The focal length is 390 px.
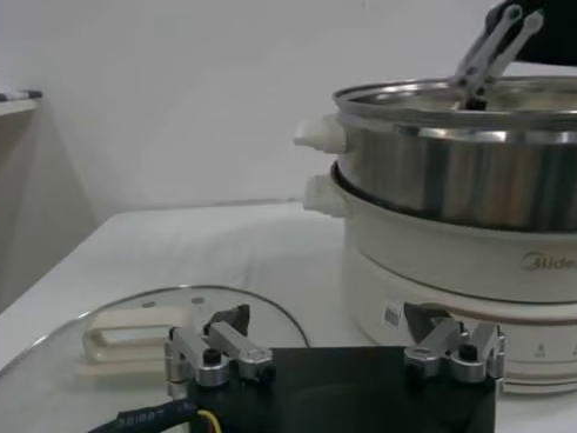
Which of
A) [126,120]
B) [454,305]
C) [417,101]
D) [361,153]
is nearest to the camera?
[454,305]

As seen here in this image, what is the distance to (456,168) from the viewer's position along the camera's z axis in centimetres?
23.5

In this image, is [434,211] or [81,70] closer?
[434,211]

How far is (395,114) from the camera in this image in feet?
0.826

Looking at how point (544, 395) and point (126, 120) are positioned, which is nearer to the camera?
point (544, 395)

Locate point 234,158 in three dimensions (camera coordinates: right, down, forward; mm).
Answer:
(-98, -106, 710)

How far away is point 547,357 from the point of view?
0.859ft

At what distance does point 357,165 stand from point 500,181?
11.4 cm

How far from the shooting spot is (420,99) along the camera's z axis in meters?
0.432

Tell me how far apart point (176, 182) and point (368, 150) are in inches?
20.47

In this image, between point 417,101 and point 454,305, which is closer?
point 454,305

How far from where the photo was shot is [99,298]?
18.76 inches

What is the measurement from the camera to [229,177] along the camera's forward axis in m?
0.724

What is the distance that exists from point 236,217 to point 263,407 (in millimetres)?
554

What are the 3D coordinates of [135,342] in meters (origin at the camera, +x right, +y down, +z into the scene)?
(-0.130, 0.107, 0.333)

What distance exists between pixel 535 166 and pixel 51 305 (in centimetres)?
51.5

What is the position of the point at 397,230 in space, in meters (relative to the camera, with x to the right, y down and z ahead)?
(0.082, 0.010, 0.287)

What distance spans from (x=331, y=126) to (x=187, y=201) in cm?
47.6

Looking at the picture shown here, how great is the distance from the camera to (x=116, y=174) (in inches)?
28.92

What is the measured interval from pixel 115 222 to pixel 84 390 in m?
0.400

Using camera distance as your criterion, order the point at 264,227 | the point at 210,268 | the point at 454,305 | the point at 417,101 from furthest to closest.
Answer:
the point at 264,227, the point at 210,268, the point at 417,101, the point at 454,305

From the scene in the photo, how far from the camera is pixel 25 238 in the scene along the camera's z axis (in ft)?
2.603

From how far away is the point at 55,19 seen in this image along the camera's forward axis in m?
0.644
